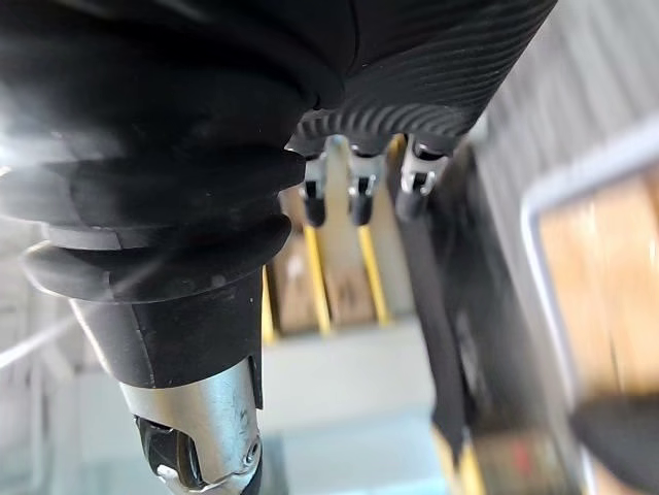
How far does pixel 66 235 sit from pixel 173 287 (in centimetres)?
2.0

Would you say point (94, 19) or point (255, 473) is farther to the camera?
point (255, 473)

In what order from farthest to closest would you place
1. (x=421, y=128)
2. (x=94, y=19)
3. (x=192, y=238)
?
(x=421, y=128)
(x=192, y=238)
(x=94, y=19)

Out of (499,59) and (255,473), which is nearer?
(499,59)

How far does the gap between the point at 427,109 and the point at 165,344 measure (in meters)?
0.083

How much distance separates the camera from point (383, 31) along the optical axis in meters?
0.050

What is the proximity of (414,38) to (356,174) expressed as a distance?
0.293 ft

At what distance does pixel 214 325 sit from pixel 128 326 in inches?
0.69

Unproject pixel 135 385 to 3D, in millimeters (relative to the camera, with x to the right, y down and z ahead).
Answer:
(-45, 30, 75)

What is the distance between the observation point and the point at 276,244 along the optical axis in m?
0.070

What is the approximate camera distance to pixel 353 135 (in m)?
0.092

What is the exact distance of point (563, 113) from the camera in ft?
2.931

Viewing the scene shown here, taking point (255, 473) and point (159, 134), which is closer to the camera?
point (159, 134)

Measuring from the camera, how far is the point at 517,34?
5.7cm

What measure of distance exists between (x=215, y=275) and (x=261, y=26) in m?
0.042

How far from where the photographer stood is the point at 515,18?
0.058 m

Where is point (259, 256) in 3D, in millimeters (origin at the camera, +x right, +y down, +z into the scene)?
(-13, -1, 67)

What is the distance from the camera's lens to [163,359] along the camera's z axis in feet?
0.238

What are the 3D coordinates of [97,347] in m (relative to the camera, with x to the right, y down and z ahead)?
(-0.050, 0.020, 0.070)

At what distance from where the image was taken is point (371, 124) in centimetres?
8.2

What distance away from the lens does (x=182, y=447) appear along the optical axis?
8.5 cm

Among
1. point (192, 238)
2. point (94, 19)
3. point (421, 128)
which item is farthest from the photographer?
point (421, 128)

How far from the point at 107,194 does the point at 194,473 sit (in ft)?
0.265
